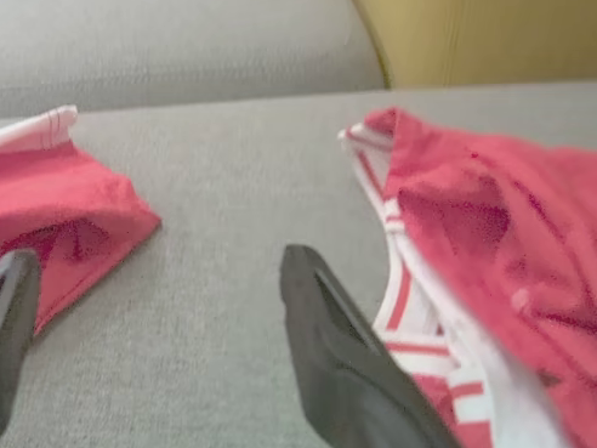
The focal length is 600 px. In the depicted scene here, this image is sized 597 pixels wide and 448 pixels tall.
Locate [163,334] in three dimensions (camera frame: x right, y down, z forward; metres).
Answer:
(-0.051, 0.042, 0.223)

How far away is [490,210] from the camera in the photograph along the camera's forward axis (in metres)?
0.244

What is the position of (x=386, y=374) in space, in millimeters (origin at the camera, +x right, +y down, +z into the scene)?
(11, 20, 83)

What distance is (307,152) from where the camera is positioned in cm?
33.7

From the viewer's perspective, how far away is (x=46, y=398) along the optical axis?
0.198m

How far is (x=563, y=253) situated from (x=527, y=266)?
0.015 meters

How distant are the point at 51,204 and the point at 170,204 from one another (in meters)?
0.078

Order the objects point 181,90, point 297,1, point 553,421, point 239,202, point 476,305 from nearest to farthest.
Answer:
point 553,421
point 476,305
point 239,202
point 181,90
point 297,1

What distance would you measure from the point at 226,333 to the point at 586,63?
424mm

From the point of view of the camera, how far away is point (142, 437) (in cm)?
19.0

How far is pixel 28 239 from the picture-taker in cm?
22.2

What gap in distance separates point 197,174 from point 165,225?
0.049 metres

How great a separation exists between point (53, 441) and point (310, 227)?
0.142m

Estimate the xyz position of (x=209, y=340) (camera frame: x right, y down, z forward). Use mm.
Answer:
(-33, 43, 222)

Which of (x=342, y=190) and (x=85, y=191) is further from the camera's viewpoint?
(x=342, y=190)

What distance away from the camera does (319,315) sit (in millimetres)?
94

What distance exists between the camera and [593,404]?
18.3 cm

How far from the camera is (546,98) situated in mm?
413

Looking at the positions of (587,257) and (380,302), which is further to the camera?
(380,302)

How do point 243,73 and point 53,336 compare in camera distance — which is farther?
point 243,73

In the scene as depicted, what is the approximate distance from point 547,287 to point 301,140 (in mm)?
175

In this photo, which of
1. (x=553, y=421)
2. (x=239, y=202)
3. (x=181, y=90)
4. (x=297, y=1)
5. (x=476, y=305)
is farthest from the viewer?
(x=297, y=1)

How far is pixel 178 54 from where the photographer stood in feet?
1.847
